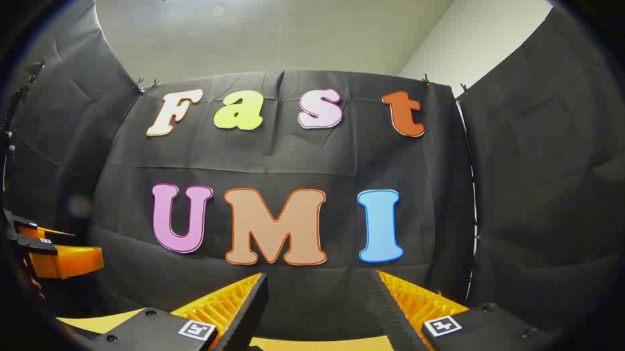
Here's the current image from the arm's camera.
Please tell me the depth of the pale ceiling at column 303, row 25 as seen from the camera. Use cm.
159.0 cm.
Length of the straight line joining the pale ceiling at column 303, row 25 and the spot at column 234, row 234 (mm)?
2020 mm.
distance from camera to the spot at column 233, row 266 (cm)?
65.4 cm.
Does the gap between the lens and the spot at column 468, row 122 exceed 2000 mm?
No.
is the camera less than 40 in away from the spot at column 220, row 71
No.
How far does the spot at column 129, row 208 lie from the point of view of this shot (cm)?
73.2 cm.
